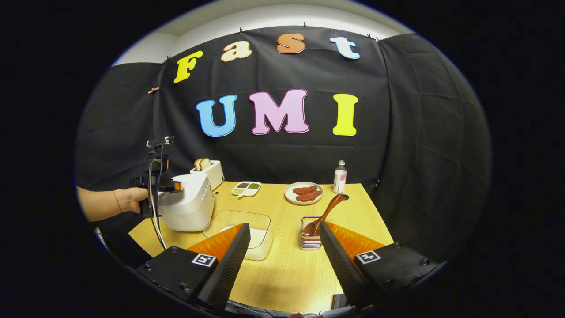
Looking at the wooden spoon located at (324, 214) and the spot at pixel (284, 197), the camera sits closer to the wooden spoon located at (324, 214).
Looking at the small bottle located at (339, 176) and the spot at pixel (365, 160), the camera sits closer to the small bottle located at (339, 176).
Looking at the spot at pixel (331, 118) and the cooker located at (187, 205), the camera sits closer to the cooker located at (187, 205).
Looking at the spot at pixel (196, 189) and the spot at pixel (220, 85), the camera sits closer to the spot at pixel (196, 189).
